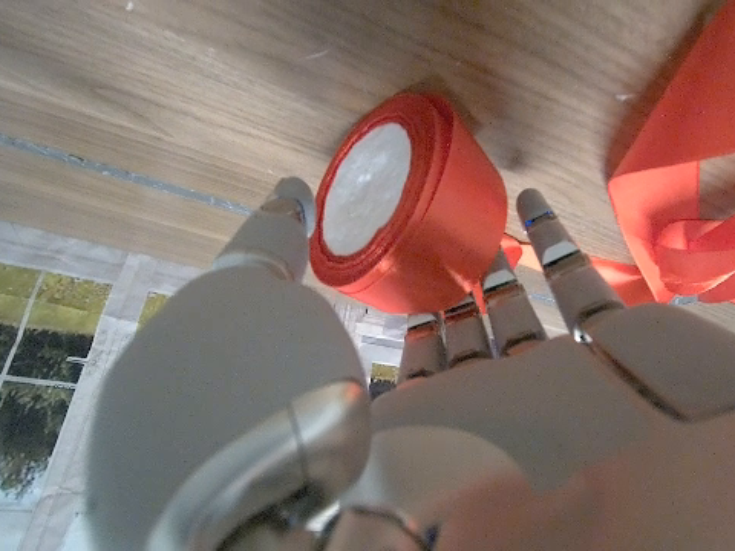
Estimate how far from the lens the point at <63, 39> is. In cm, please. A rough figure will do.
17 cm
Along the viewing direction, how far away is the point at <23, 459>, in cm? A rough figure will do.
44 cm
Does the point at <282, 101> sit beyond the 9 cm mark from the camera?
Yes
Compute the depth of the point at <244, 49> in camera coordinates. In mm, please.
154 mm
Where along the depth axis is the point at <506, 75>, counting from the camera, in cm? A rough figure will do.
13 cm
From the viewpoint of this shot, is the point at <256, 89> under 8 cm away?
No
